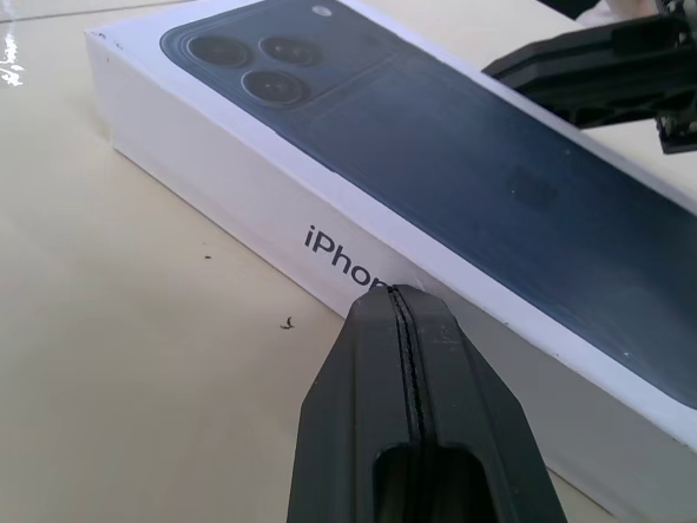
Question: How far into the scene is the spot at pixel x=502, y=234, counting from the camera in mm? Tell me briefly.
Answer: Around 105 mm.

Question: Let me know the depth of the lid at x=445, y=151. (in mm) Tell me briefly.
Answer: Looks like 121 mm.

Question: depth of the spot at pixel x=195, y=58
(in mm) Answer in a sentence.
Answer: The camera is 117 mm from the spot at pixel x=195, y=58.

